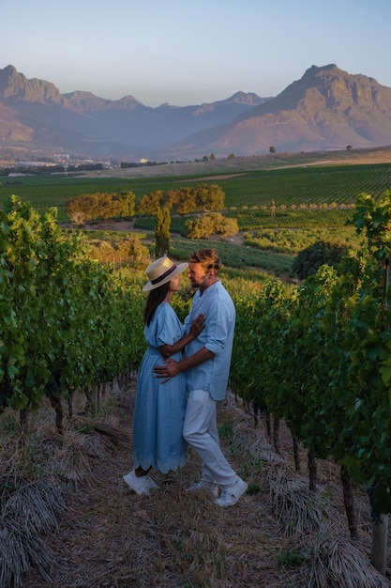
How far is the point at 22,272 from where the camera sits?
5.36m

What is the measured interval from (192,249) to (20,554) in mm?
50325

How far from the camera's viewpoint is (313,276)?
6.45m

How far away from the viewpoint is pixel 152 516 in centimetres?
454

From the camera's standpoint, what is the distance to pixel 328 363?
5270 mm

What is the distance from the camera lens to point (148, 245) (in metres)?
55.8

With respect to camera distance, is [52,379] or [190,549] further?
[52,379]

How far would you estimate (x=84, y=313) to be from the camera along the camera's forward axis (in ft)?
22.8

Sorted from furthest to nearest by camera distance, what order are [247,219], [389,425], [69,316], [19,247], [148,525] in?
[247,219] > [69,316] > [19,247] > [148,525] > [389,425]

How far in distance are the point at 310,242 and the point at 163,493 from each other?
54.2 meters

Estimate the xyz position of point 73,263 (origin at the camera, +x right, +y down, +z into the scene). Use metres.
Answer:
(-1.37, -0.34, 6.84)

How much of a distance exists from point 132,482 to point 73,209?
7335cm

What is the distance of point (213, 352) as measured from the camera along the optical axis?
14.9 ft

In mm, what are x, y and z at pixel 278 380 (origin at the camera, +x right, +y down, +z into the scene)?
(984, 1034, 7281)

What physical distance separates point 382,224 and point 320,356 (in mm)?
1832

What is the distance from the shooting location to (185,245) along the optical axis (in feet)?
186

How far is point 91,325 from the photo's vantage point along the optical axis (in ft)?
23.4

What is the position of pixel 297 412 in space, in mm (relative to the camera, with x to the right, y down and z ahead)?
(1074, 1247, 6418)

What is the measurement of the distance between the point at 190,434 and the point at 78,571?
4.01 feet

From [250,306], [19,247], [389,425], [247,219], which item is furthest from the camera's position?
[247,219]

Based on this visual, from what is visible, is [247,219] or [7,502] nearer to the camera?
[7,502]

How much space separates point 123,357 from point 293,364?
500 centimetres

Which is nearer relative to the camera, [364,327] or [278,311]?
[364,327]
